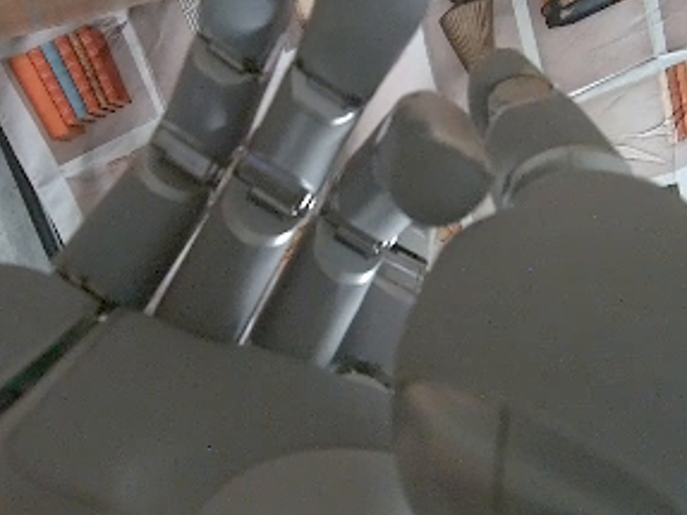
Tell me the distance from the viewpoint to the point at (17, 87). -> approximately 0.667 metres
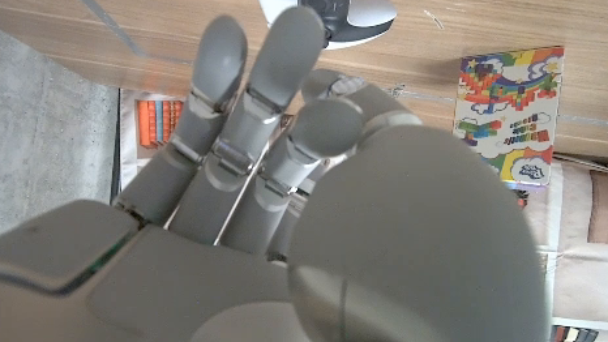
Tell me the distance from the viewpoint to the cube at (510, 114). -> approximately 0.326 metres
